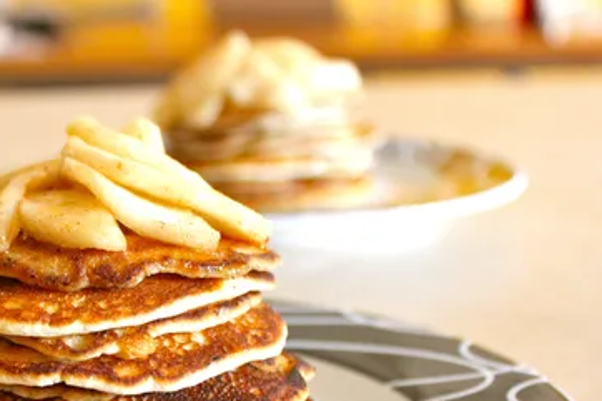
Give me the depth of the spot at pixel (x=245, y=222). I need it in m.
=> The depth is 0.551 m.
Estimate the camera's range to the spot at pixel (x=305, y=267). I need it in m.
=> 0.849 m from the camera.
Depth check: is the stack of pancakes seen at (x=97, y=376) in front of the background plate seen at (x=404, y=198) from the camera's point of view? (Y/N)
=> Y
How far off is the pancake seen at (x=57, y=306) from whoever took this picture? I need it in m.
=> I'd estimate 0.520 m.
